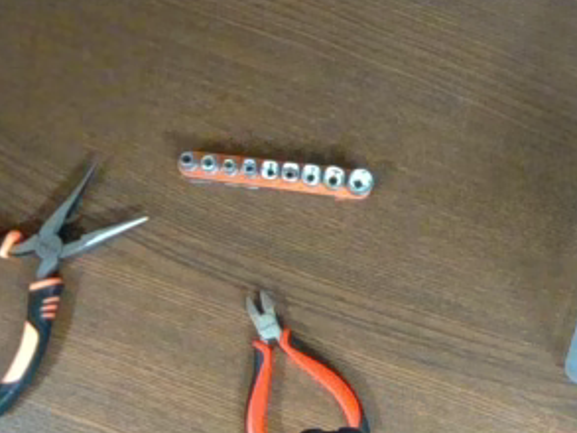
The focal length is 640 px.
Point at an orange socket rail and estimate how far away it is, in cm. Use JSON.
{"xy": [241, 172], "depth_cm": 39.9}
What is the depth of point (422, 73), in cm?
43.1
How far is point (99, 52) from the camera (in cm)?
41.7
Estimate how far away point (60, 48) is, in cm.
41.5
